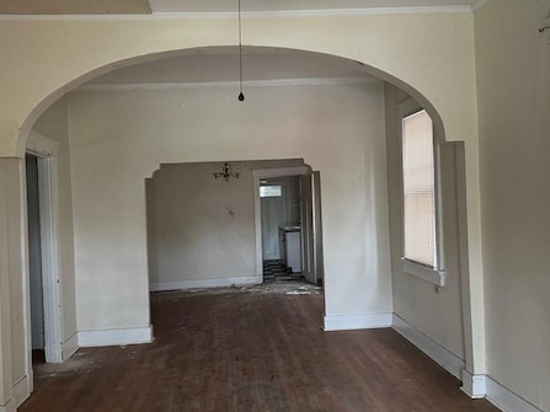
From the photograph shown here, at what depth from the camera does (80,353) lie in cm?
479

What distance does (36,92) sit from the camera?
10.6 ft

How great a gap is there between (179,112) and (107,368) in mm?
2561

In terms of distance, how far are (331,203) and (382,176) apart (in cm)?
63

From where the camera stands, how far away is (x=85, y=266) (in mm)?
5088

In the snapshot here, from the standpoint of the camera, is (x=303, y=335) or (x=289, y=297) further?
(x=289, y=297)

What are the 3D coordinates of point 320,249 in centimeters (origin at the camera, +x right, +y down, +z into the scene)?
(77, 73, 836)

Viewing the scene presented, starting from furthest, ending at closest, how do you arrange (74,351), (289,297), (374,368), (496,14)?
(289,297), (74,351), (374,368), (496,14)

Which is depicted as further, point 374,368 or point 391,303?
point 391,303

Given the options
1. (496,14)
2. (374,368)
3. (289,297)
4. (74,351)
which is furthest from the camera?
(289,297)

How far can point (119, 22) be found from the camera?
326cm

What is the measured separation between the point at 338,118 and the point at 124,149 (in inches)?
89.4

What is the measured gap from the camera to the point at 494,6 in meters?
3.18

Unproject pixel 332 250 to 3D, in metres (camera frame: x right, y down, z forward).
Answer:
(0.62, 0.47, 5.30)

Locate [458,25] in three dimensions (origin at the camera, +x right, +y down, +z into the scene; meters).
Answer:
(1.28, -1.26, 3.45)

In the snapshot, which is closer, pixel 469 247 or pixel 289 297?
pixel 469 247

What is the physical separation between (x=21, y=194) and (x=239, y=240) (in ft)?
18.1

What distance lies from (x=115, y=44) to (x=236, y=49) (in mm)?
816

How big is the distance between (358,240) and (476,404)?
89.6 inches

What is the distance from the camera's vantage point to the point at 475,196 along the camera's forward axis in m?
3.41

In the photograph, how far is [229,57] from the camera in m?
4.25

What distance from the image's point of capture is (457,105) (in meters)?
3.44

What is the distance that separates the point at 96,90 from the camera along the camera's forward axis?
5.01 meters
